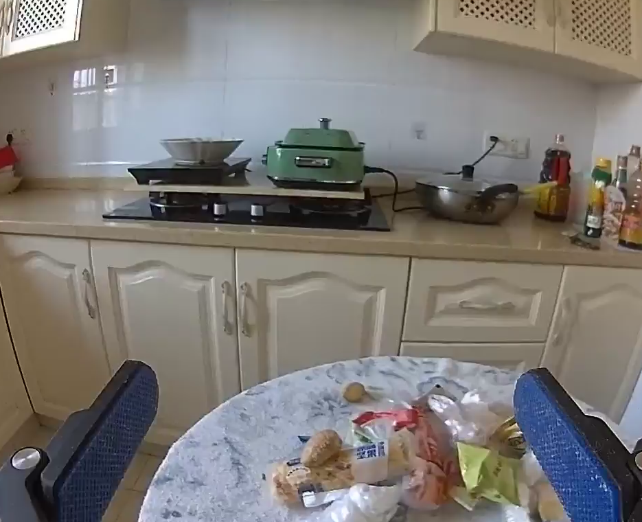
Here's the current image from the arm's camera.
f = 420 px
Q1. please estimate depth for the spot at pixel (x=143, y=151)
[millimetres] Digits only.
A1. 1372

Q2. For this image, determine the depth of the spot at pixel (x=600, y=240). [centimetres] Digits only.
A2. 100.4

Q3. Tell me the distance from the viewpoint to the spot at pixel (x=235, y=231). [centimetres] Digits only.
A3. 89.6

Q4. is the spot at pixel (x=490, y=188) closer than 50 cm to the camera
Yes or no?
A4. No

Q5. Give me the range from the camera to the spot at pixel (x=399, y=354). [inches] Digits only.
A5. 37.8

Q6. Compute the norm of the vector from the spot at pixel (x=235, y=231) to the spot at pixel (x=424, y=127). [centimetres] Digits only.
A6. 76.5

